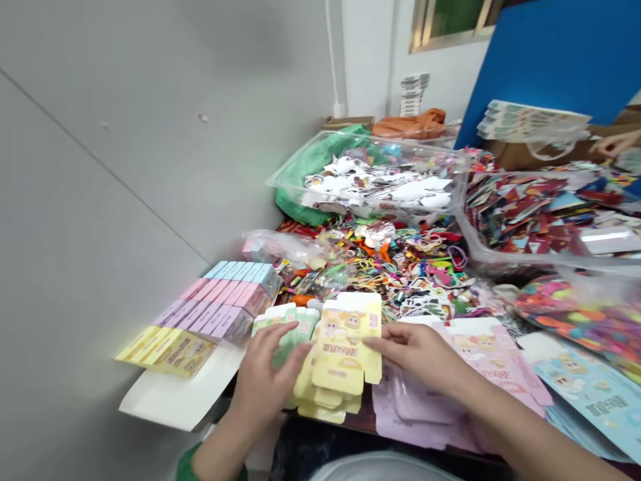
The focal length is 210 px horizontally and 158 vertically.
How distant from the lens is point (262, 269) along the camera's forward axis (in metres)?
0.452

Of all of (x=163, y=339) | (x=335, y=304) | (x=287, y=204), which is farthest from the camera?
(x=287, y=204)

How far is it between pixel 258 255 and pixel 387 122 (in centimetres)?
163.8

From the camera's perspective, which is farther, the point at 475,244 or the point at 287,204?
the point at 287,204

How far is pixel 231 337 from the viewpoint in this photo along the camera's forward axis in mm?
341

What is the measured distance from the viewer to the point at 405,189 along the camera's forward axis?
0.514 meters

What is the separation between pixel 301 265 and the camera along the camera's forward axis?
1.717ft

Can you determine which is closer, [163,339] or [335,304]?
[335,304]

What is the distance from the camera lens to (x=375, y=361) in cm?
24.2

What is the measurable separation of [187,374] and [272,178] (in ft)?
1.812

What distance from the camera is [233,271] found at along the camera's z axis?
457 millimetres

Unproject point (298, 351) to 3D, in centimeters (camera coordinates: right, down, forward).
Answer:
(-2.7, 17.7, 24.5)

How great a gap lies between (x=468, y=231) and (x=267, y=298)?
1.477 feet

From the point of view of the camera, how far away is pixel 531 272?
378mm

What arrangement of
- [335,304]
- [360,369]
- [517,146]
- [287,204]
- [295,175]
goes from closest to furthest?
[360,369]
[335,304]
[295,175]
[287,204]
[517,146]

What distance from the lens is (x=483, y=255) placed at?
1.218ft

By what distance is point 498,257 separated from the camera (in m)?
0.373

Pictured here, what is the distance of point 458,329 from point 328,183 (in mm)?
543

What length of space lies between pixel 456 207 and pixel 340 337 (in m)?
0.420

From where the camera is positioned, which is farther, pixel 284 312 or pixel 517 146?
pixel 517 146

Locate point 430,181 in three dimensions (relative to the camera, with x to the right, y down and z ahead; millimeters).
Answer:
(275, -194, 526)

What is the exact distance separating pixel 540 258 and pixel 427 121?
141.0 centimetres

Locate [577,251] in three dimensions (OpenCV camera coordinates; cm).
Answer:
(44.4, 2.7, 35.4)
